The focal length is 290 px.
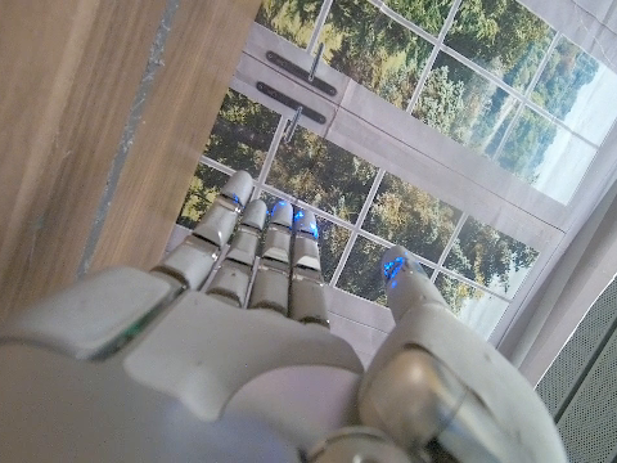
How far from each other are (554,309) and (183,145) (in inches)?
30.99

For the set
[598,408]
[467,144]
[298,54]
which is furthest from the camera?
[598,408]

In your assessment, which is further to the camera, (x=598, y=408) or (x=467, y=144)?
(x=598, y=408)

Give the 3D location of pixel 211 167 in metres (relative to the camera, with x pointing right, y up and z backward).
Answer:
(-0.161, 0.097, -0.488)

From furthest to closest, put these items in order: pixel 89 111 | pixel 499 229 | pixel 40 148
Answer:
pixel 499 229 → pixel 89 111 → pixel 40 148

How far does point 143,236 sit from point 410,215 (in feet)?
1.463

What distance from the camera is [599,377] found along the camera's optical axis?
3.445 feet

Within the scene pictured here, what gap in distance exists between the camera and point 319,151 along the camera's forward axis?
19.88 inches

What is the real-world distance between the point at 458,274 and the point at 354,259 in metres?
0.229

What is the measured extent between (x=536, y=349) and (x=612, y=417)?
765 mm

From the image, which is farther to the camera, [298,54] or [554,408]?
[554,408]

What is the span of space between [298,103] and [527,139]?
43.8 cm

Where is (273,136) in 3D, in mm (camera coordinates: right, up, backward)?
(-59, 146, -491)

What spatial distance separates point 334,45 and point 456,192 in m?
0.329

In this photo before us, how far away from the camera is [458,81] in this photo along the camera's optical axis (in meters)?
0.509

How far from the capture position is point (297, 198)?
517 millimetres

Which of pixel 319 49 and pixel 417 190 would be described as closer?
pixel 319 49

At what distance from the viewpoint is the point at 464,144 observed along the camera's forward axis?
1.749ft

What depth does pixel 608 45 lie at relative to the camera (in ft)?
1.712

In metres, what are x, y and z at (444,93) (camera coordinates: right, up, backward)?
(0.240, 0.225, -0.510)

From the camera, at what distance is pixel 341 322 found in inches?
22.81

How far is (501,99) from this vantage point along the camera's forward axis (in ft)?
1.714

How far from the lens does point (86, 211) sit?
220 millimetres
